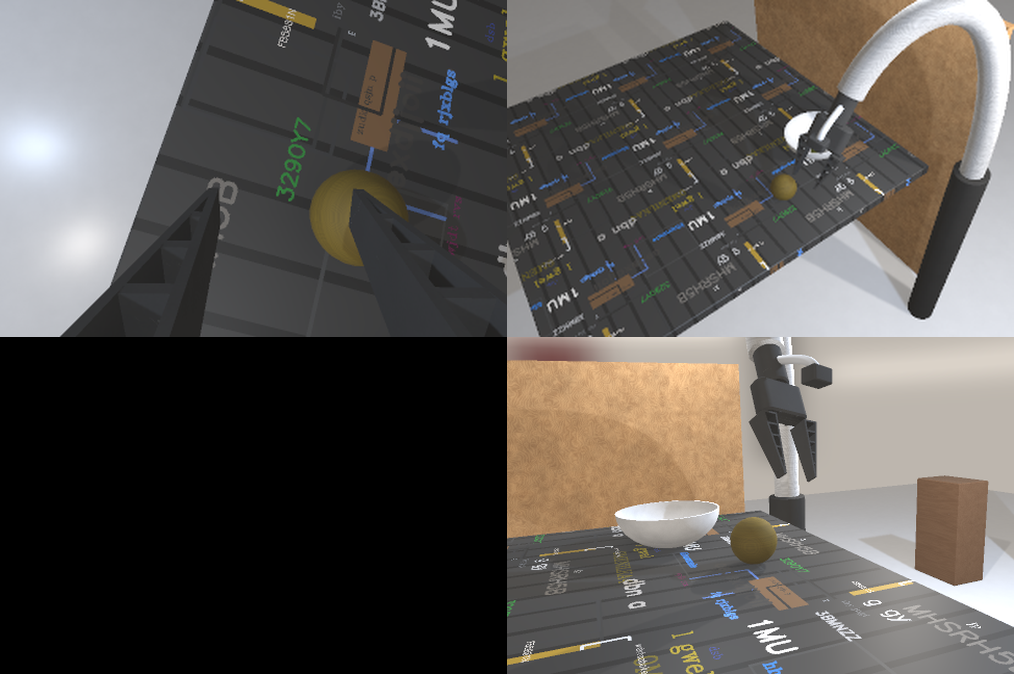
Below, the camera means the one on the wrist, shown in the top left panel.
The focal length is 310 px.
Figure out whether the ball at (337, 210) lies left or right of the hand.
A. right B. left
A. right

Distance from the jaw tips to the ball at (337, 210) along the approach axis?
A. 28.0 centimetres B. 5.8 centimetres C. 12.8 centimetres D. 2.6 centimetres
B. 5.8 centimetres

